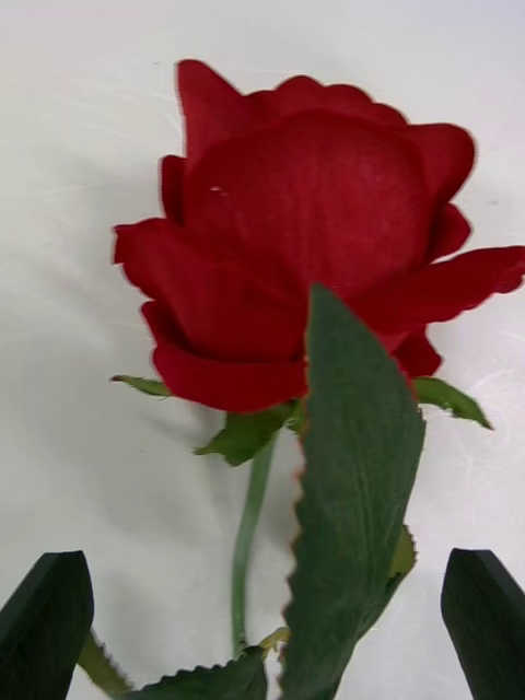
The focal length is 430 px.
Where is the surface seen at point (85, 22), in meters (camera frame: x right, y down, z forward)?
(-0.057, -0.110, 0.142)

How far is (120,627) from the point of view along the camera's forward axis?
0.425ft

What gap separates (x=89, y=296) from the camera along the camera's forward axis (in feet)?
0.446

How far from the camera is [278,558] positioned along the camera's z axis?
13.0cm

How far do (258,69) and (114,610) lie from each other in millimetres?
178

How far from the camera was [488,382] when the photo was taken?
0.133 metres

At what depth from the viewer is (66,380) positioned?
13.4 centimetres

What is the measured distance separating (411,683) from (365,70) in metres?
0.193

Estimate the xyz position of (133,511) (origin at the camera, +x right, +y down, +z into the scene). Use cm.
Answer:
(-3.8, 4.9, 13.2)

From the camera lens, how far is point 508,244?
0.444 feet

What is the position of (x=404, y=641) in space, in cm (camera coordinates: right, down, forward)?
(4.4, 8.8, 12.8)

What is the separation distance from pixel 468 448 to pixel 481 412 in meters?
0.012

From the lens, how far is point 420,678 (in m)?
0.128

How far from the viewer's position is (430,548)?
130 mm

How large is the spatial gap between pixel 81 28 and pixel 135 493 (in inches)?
6.03

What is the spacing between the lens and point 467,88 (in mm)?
139
